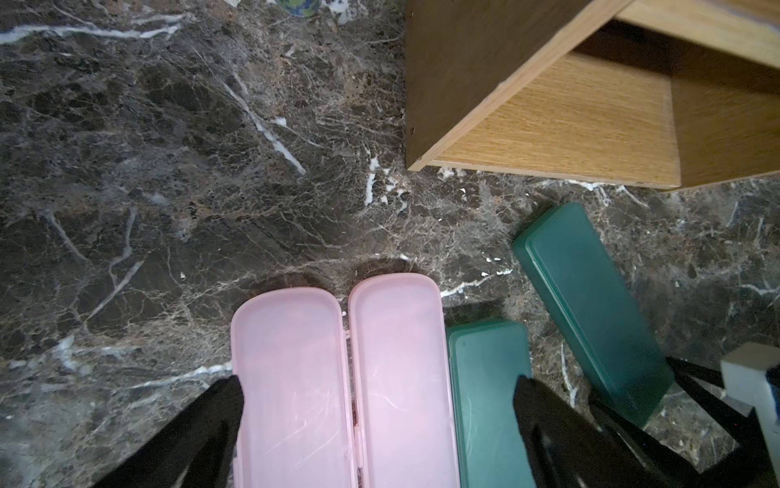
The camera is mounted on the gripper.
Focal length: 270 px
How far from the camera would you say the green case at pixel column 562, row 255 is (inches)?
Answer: Around 9.6 in
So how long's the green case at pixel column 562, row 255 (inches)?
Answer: Around 7.7 in
